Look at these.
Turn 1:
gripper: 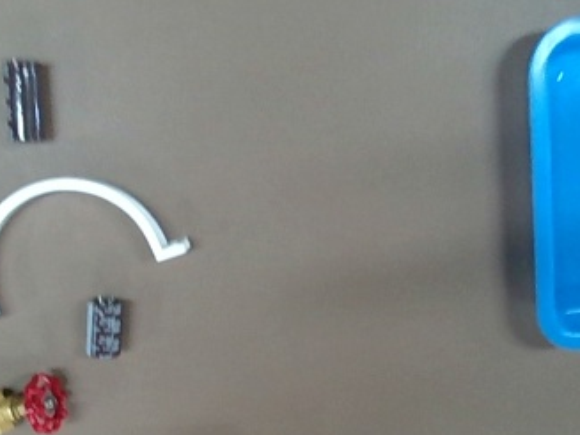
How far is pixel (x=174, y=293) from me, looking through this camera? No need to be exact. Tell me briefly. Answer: Looks like 58 cm.
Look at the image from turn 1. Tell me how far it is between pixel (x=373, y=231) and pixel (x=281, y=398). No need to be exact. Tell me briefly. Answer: Somewhere around 17 cm.
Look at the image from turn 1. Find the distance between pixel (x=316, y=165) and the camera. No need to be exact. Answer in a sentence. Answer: I'd estimate 58 cm.
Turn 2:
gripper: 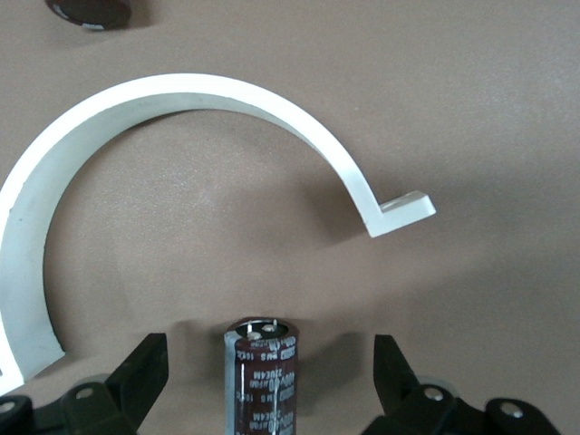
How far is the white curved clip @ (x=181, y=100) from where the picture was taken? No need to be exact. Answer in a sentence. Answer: It's about 14 cm away.
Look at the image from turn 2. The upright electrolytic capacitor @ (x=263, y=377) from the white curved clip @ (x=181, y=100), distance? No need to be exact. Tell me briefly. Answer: Straight line: 11 cm.
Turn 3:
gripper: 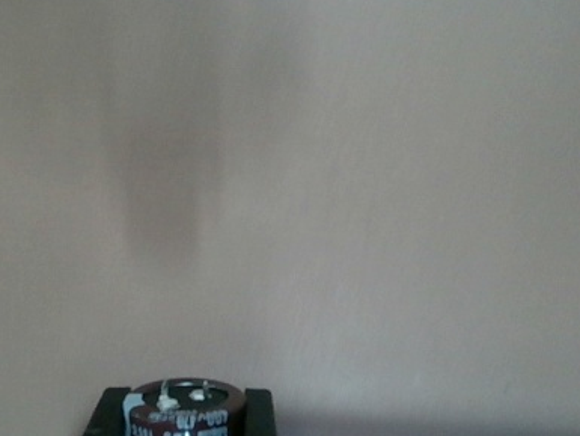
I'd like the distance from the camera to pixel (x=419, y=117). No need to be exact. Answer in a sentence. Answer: Its depth is about 24 cm.
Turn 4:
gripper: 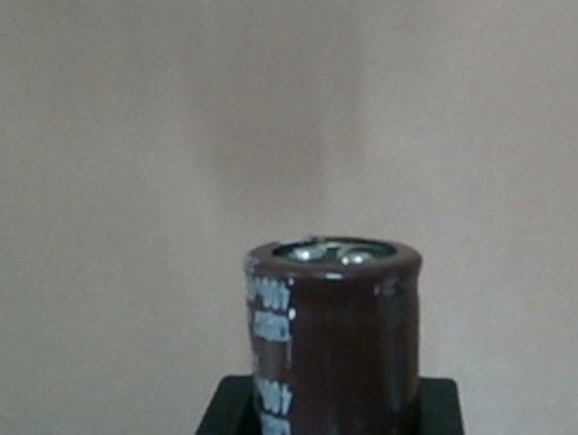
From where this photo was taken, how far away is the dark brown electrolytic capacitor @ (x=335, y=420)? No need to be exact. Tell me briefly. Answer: Close to 13 cm.
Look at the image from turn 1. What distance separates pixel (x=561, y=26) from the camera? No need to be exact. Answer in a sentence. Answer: It's 55 cm away.
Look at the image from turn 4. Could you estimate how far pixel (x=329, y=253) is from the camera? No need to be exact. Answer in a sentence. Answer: The camera is 15 cm from pixel (x=329, y=253).
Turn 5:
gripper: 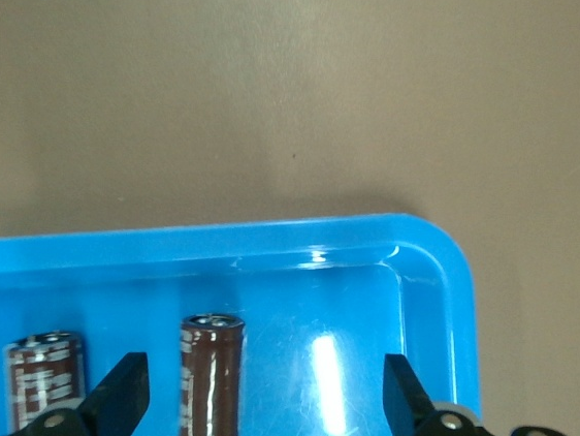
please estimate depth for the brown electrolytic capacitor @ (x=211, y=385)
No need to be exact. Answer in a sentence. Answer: The depth is 17 cm.
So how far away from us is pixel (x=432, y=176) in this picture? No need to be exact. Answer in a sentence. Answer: It's roughly 21 cm from the lens.
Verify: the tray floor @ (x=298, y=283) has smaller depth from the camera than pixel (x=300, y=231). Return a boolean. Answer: false
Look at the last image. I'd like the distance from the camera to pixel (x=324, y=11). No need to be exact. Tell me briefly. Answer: Roughly 21 cm.
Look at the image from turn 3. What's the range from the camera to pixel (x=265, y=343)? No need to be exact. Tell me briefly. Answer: Depth: 26 cm.
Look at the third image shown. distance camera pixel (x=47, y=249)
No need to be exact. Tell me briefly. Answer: Looks like 24 cm.
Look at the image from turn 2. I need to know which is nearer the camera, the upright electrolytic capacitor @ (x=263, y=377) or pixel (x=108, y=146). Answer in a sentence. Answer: The closer one is the upright electrolytic capacitor @ (x=263, y=377).
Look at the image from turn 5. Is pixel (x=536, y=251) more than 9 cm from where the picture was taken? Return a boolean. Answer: true
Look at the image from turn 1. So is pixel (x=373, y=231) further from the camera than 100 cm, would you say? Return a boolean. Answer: false
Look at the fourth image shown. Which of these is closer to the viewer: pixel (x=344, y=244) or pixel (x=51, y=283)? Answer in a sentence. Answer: Pixel (x=344, y=244) is nearer.
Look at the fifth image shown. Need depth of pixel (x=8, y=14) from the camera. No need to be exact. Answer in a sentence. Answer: Pixel (x=8, y=14) sits about 20 cm away.
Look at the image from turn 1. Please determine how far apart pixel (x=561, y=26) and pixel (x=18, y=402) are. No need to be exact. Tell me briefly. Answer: Estimated: 53 cm.
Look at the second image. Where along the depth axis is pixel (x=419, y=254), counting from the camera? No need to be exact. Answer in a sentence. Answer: Pixel (x=419, y=254) sits about 15 cm away.
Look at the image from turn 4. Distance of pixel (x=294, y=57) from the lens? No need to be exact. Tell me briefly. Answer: Somewhere near 23 cm.
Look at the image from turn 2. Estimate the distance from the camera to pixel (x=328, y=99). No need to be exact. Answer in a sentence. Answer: The depth is 15 cm.
